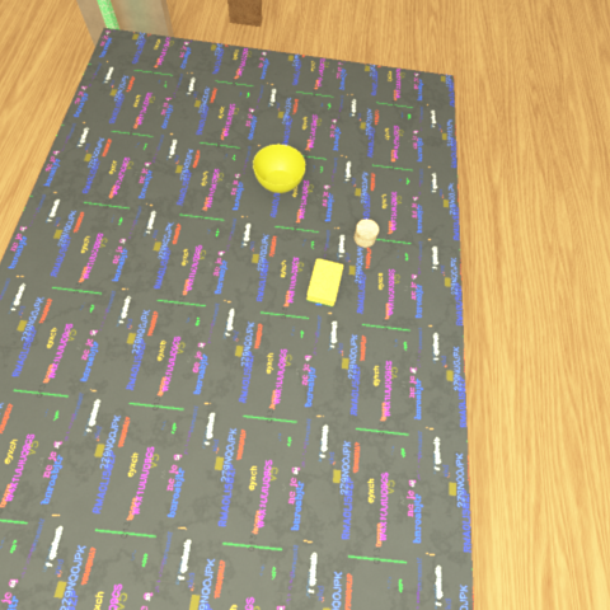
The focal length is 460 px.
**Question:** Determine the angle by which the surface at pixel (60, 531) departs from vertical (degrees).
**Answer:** Approx. 90°.

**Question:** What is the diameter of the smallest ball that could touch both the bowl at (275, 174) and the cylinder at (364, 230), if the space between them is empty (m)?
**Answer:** Approx. 0.195 m.

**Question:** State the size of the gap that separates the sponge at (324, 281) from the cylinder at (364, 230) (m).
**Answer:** Approx. 0.096 m.

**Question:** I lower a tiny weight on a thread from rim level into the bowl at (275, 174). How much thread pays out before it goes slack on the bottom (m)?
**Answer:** Approx. 0.068 m.

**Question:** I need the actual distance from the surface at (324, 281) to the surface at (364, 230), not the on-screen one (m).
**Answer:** Approx. 0.181 m.

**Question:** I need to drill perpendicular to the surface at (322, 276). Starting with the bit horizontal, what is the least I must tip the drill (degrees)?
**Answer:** Approx. 90°.

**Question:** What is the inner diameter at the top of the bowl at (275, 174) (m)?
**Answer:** Approx. 0.136 m.

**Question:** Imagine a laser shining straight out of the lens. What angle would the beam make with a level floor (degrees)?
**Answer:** Approx. 66°.

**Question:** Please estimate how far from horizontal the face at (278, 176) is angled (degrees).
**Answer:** Approx. 3°.

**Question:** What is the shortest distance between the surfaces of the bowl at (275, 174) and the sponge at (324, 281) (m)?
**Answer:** Approx. 0.215 m.

